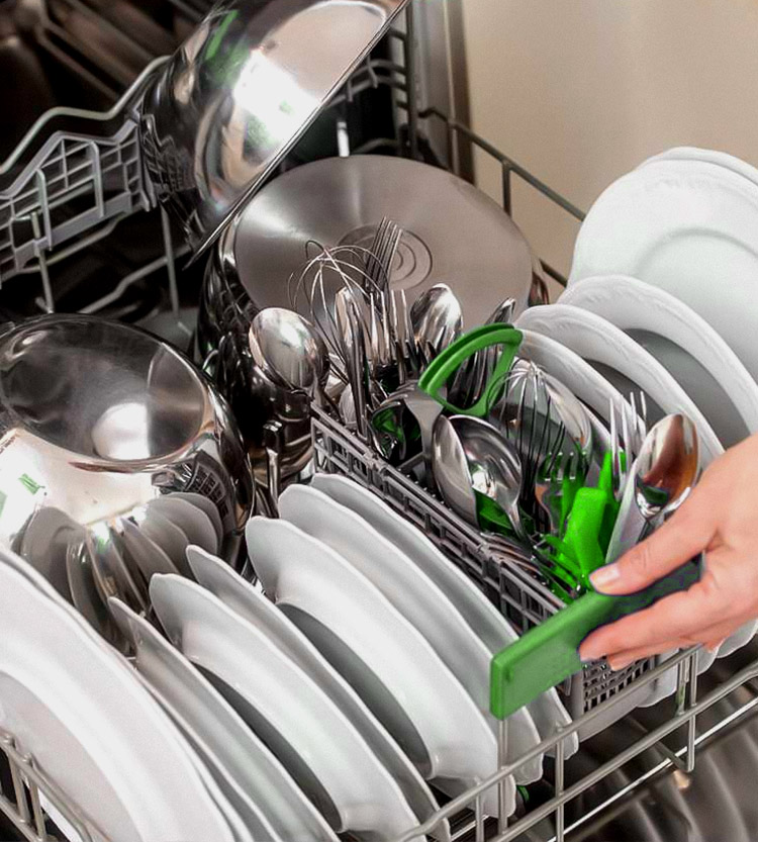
- How far does point (5, 455) lie from the point of view of this shot in m? Round it.
- 1.4m
- From point (30, 391), how far is the spoon bowl located at (478, 468) in m? Round it.
- 0.3m
- What's the distance to the spoon bowl located at (478, 468) from the camera position in m? Round it.
- 1.3m
- How far is the cutlery basket located at (475, 564) from me, looking through this camera in m? Round it.
- 1.3m
